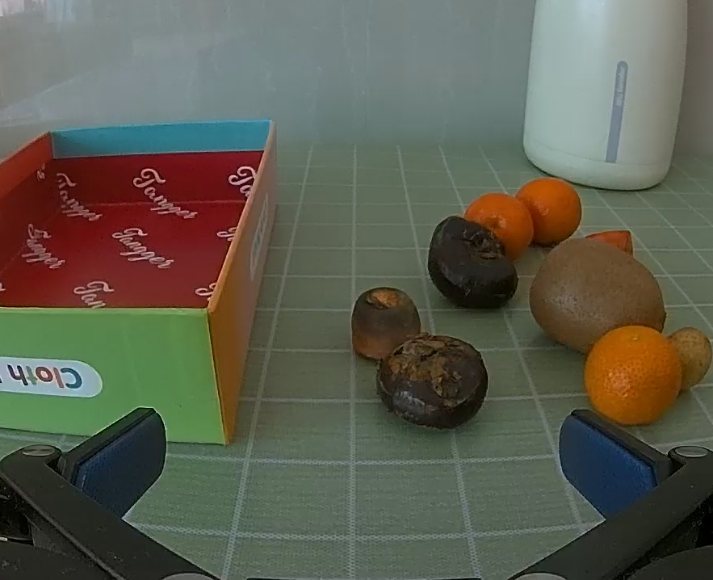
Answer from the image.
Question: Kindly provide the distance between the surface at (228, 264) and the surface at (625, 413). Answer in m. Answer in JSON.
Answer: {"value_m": 0.155}

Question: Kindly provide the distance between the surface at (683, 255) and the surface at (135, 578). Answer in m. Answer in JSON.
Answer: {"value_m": 0.369}

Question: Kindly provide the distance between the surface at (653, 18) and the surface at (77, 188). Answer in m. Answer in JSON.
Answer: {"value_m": 0.435}

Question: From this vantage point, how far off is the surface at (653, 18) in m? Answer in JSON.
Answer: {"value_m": 0.372}

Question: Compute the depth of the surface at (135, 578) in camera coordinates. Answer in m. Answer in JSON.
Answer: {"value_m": 0.063}

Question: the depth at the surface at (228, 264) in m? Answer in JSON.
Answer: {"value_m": 0.209}

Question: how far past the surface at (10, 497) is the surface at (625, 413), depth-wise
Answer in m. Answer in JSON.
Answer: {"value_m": 0.126}

